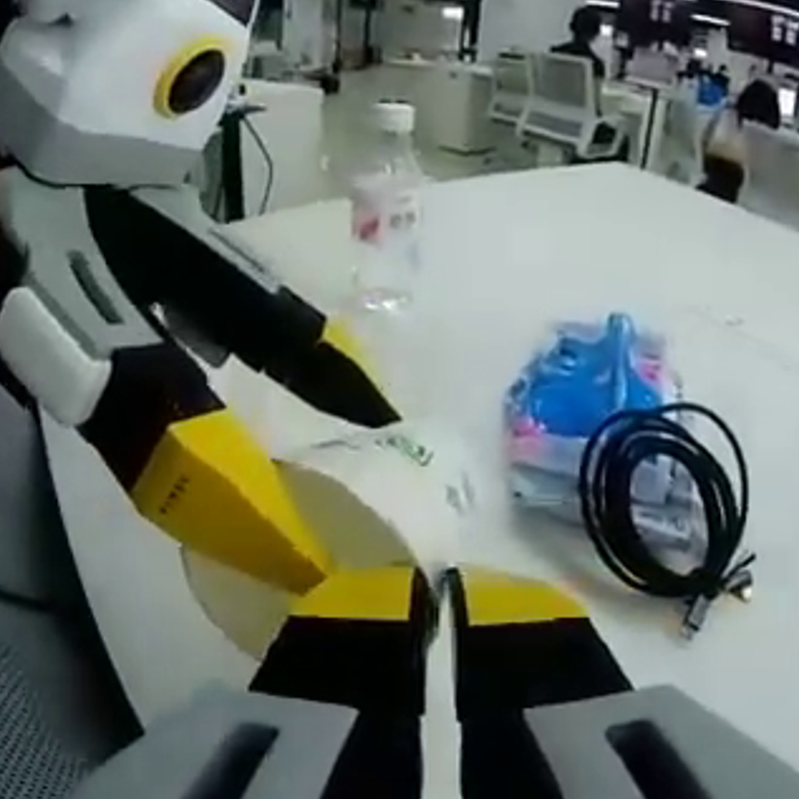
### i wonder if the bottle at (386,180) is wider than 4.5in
nope

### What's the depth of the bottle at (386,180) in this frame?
~41cm

